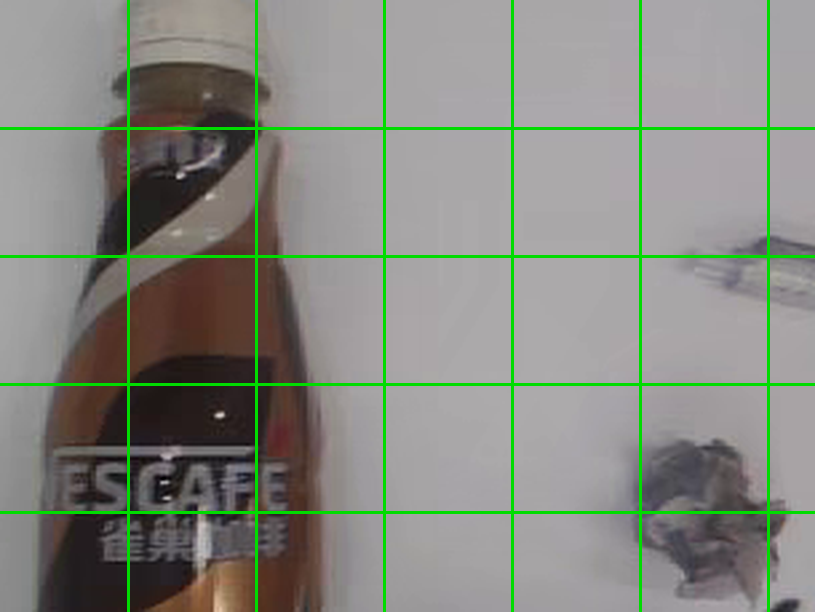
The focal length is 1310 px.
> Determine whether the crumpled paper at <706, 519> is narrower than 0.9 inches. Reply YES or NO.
NO.
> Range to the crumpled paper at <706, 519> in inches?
Depth: 12.0 inches.
